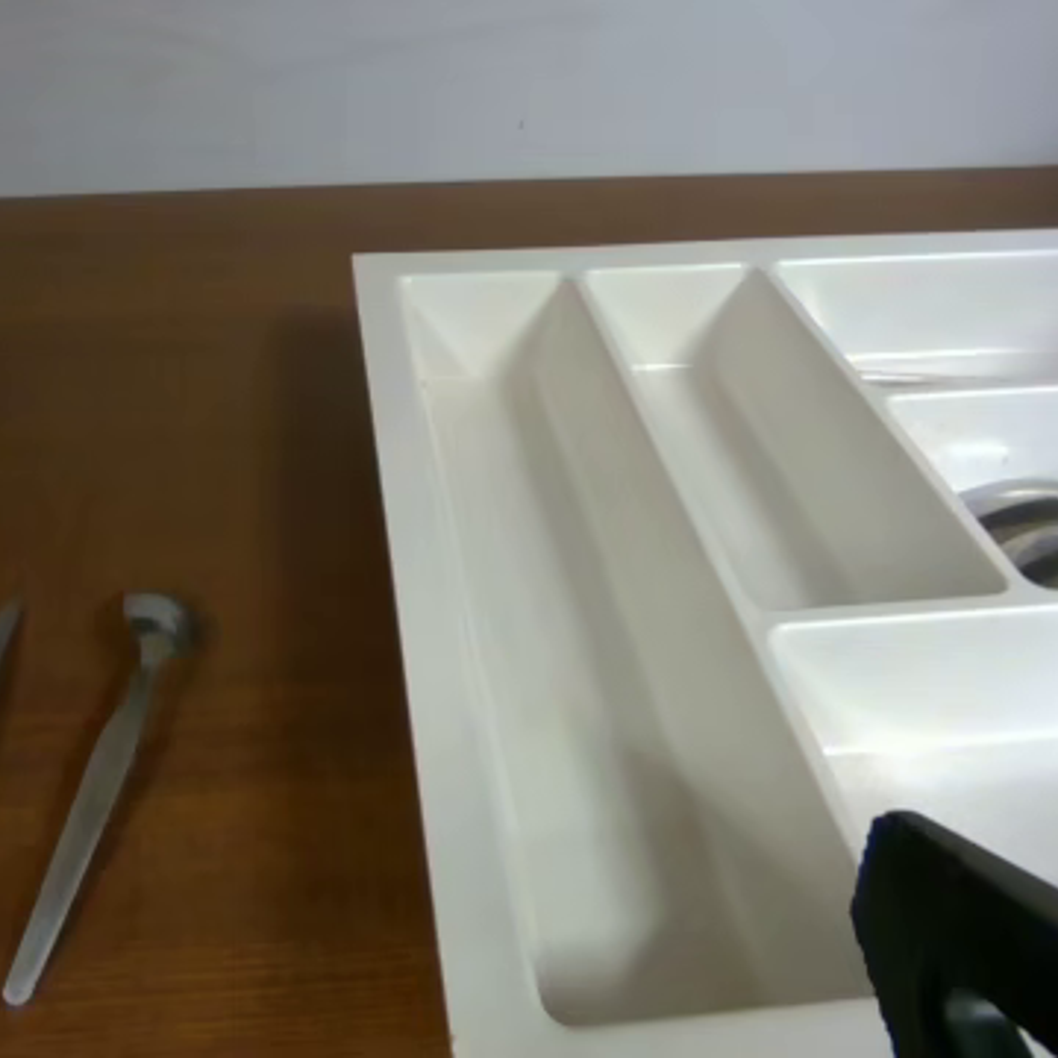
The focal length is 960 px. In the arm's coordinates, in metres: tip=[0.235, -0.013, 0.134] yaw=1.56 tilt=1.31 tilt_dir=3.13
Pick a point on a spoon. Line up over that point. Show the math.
Spoon: at (1015, 504)
Where the gripper would land: below the image
Gap right in the image ≈ 0.222 m
Gap up in the image ≈ 0.221 m
Image right, in the arm's axes = (cos(yaw), sin(yaw)) = (cos(1.56), sin(1.56)) = (0.011, 1.000)
Image up, in the arm's axes = (-sin(yaw), cos(yaw)) = (-1.000, 0.011)
Move = gap right × image right + gap up × image up = 0.222 × (0.011, 1.000) + 0.221 × (-1.000, 0.011) = (-0.219, 0.224) m
Goal = tip + move = (0.235, -0.013) + (-0.219, 0.224) = (0.016, 0.211) m
Length of the move = √((-0.219)² + 0.224²) = 0.313 m
Lined up before the move (within 0.02 m)? 0.313 ≥ 0.02, so no
